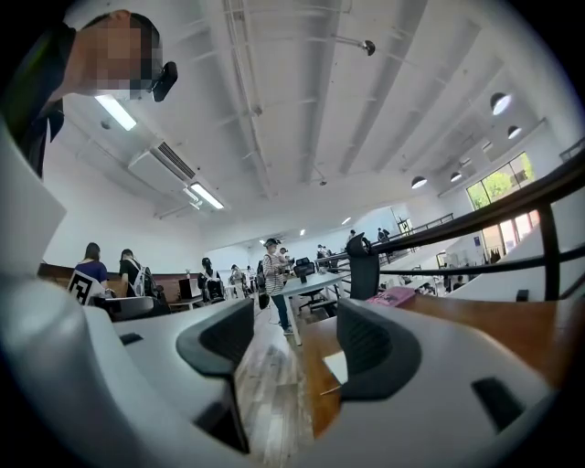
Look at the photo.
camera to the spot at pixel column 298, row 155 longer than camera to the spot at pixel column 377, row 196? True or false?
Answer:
false
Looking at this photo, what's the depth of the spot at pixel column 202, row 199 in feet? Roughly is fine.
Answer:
9
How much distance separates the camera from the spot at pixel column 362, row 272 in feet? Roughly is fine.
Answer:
3
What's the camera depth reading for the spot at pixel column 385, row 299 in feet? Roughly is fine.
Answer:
2
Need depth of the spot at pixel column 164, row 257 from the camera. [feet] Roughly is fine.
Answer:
8
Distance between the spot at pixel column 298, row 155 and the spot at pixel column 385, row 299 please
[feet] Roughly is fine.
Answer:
12
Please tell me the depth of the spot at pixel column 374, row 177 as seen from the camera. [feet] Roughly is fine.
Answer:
15
